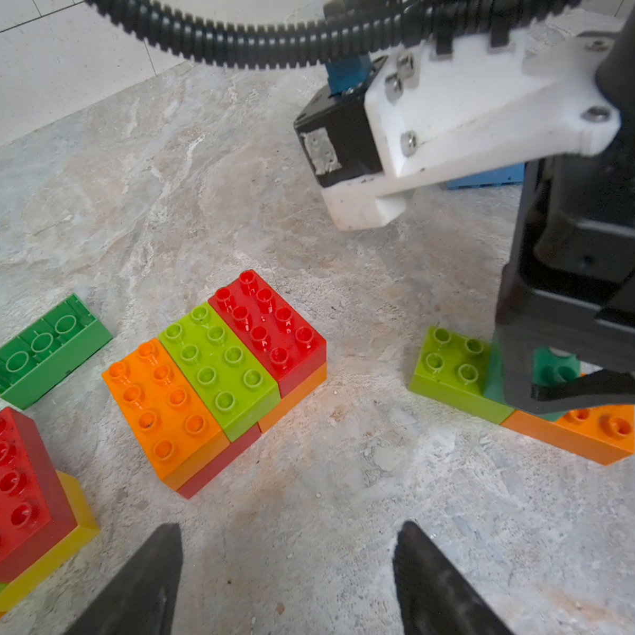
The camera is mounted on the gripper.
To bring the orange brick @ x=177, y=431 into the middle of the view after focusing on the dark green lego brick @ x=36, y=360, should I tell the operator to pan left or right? right
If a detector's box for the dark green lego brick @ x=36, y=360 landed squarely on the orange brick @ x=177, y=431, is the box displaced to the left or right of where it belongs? right
